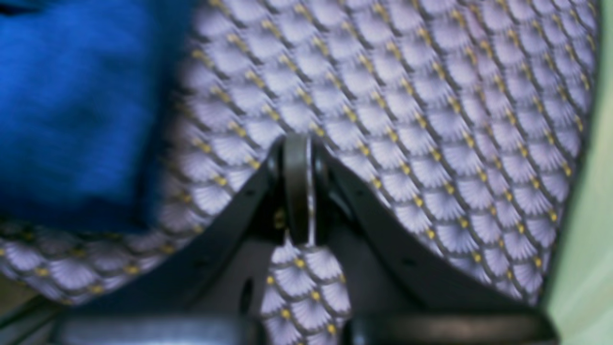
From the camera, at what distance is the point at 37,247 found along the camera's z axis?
0.18 metres

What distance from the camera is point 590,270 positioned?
229 millimetres

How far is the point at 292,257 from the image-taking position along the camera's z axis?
0.20m

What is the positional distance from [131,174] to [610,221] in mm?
389

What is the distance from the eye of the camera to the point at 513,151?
22.3 centimetres

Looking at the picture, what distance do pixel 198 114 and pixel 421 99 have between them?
174 millimetres

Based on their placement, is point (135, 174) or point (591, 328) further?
point (591, 328)

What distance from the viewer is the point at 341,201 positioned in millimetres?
83

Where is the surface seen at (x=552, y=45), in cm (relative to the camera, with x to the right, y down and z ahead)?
(21.5, -11.2, 22.6)

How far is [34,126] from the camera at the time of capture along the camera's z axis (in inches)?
6.16

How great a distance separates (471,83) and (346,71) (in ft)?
0.35

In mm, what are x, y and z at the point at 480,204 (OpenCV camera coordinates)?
(144, 26, 218)

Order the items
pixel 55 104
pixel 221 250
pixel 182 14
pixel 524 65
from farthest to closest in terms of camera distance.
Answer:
pixel 524 65, pixel 182 14, pixel 55 104, pixel 221 250

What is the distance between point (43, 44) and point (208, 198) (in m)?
0.14

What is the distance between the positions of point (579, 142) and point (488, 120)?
0.297ft

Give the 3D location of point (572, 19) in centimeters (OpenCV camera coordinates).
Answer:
(23.6, -13.7, 22.9)

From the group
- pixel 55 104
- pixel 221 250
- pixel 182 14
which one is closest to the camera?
pixel 221 250

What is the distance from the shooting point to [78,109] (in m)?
0.16

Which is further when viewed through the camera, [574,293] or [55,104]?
[574,293]

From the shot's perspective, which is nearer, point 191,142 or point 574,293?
point 191,142

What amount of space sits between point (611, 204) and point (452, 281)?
0.29 metres

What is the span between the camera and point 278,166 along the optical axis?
0.10 m

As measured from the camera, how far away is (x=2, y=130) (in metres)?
0.15
